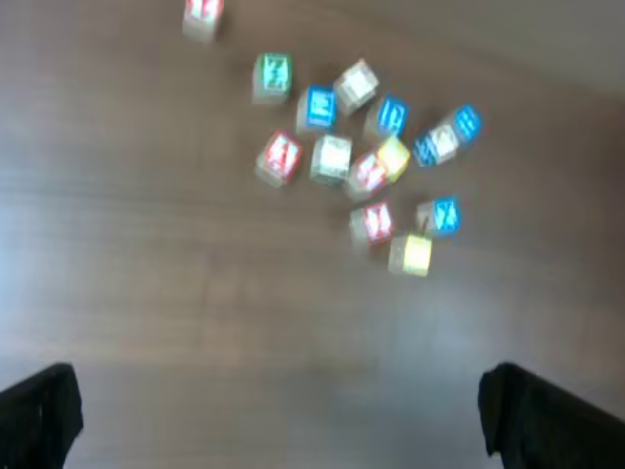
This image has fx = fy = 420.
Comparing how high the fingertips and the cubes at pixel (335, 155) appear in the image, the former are lower.
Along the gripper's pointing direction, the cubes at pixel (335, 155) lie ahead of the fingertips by 33.3 centimetres.
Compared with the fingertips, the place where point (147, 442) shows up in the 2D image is lower.
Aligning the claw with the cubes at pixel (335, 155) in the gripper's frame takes 4.5 centimetres right and 3.9 centimetres down.
